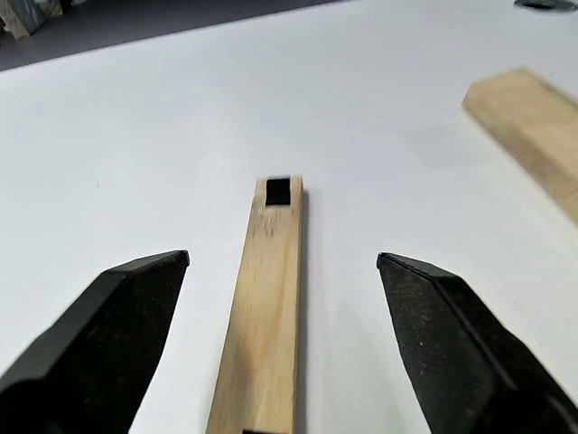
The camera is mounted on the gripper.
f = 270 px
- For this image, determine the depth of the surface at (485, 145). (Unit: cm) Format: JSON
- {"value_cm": 16.8}
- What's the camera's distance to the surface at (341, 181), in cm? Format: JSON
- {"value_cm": 16.9}
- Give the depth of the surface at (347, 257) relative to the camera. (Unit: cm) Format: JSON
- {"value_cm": 13.5}
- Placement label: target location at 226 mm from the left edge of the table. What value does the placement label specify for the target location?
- The placement label specifies a value of 226 mm.
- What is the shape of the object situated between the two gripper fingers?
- A long, narrow rectangular bar
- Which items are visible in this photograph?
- The photograph shows two pieces of wood on a white surface, two black gripper fingers, and some partly visible objects along the upper edge.
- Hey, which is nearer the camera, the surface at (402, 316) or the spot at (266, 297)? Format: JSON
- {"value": "surface at (402, 316)"}
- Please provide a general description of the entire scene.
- A gripper with two black fingers is positioned over a smooth white surface. A narrow piece of light wood with a black square near its far end lies between the fingers, and another piece of wood is partly visible at the right. A dark area can be seen beyond the edge of the surface at the upper left.
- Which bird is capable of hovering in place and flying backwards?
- The hummingbird is capable of hovering in place and flying backwards.
